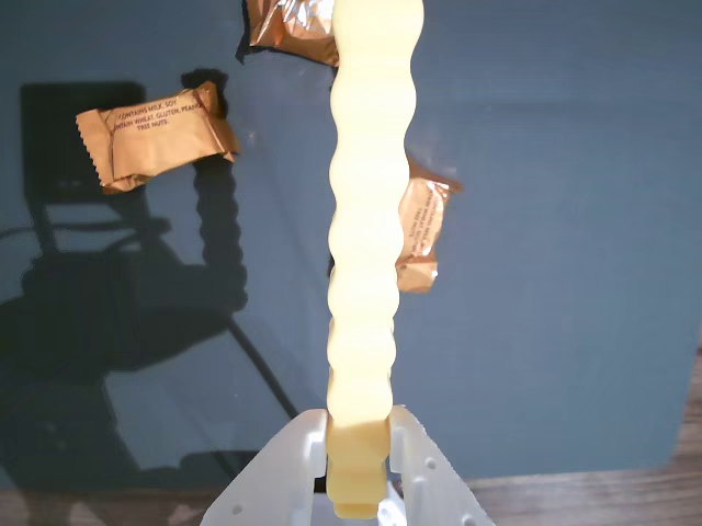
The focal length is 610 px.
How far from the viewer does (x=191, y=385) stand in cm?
23.3

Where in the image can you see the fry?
[369,219]

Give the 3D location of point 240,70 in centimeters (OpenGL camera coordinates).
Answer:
(-5.8, 7.1, -21.1)

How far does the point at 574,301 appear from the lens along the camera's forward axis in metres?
0.234

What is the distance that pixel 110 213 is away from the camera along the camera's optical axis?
0.716 feet

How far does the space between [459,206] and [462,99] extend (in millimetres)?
41

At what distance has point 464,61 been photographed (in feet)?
0.704

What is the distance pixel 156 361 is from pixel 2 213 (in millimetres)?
101

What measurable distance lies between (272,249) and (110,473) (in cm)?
14.1

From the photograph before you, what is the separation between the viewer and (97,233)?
0.220 m

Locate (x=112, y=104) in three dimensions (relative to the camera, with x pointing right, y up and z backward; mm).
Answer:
(-114, 62, -210)

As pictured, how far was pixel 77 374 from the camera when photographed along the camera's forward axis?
9.06 inches

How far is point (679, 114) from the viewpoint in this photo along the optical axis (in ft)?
0.726

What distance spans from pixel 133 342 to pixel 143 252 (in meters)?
0.039

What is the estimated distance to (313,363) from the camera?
23.4 centimetres
